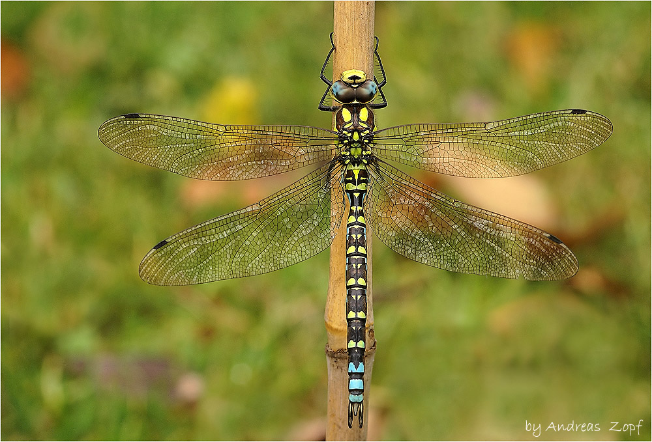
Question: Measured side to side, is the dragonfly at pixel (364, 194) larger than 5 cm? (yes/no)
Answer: Yes

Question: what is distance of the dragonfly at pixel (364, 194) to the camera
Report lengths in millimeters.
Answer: 196 mm or so.

